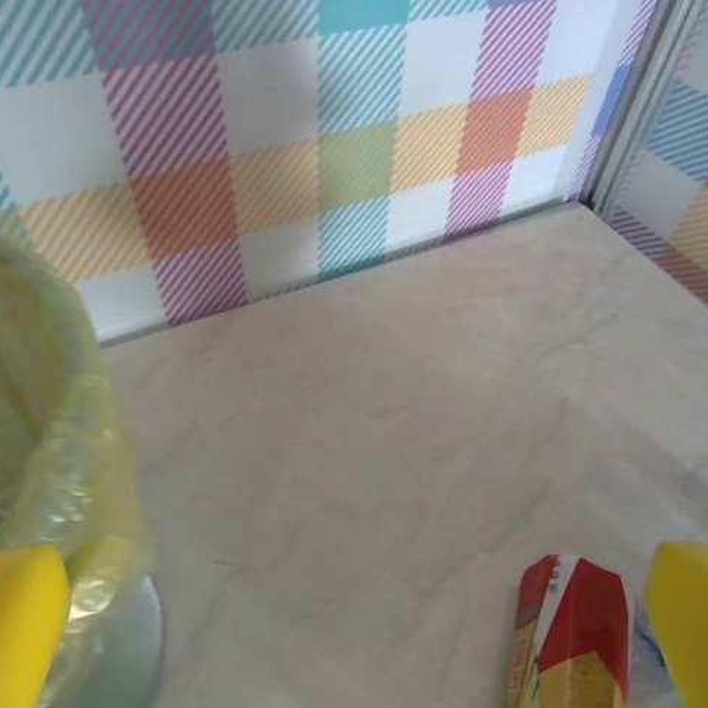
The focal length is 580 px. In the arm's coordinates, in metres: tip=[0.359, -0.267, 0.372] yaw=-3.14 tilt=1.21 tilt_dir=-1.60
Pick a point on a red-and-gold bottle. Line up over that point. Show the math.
Red-and-gold bottle: at (571, 634)
Going straight down, the gripper lands: below the picture
Offset right in the picture ≈ 0.155 m
Offset up in the picture ≈ 0.081 m
Picture right, in the arm's axes = (cos(yaw), sin(yaw)) = (cos(-3.14), sin(-3.14)) = (-1.000, -0.002)
Picture up, in the arm's axes = (-sin(yaw), cos(yaw)) = (0.002, -1.000)
Move = offset right × picture right + offset up × picture up = 0.155 × (-1.000, -0.002) + 0.081 × (0.002, -1.000) = (-0.155, -0.081) m
New position = tip + move = (0.359, -0.267) + (-0.155, -0.081) = (0.204, -0.348) m
Distance to move = √((-0.155)² + (-0.081)²) = 0.175 m
Lined up to begin with (within 0.02 m)? 0.175 ≥ 0.02, so no
